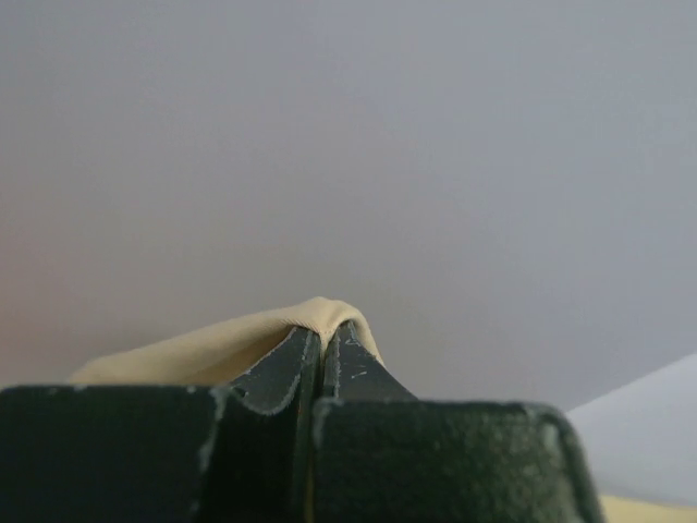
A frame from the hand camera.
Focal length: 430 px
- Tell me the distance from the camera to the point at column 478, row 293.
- 18 in.
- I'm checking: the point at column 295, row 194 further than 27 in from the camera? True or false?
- False.
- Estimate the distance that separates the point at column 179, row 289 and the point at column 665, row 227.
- 19 in.
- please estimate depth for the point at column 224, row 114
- 11 in.
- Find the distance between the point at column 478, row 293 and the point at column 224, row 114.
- 13 in.
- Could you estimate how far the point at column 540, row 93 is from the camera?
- 12 in.
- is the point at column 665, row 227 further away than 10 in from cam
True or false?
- True.
